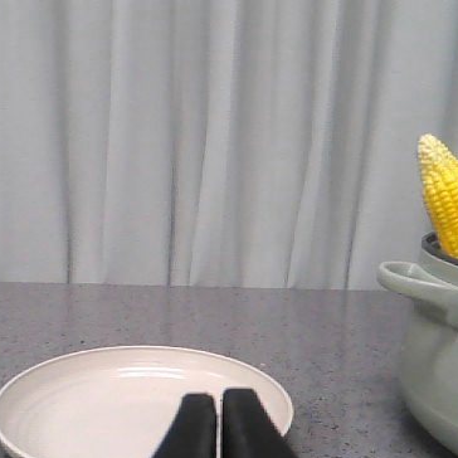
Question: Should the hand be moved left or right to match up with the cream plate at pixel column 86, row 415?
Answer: I'm going with left.

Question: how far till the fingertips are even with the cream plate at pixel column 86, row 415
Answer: Roughly 0.272m ahead of the tips.

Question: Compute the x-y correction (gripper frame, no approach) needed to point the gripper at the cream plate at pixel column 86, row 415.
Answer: It's 0.086m left and 0.181m down.

